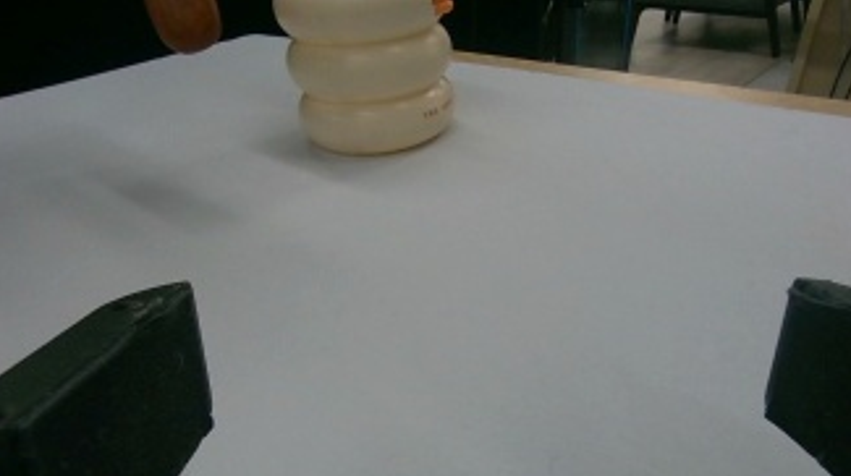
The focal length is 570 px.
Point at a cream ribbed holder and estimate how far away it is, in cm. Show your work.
Pixel: (367, 56)
Edge pixels: (291, 75), (443, 75)
Span in pixels = 443 - 291 = 152 px
Physical span ~ 9.1 cm
Distance from the camera = focal length * physical span / span in pixels = 570 * 9.1 / 152 = 34.1 cm
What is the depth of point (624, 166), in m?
0.319
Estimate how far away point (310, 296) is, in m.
0.240
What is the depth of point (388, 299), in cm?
23.5
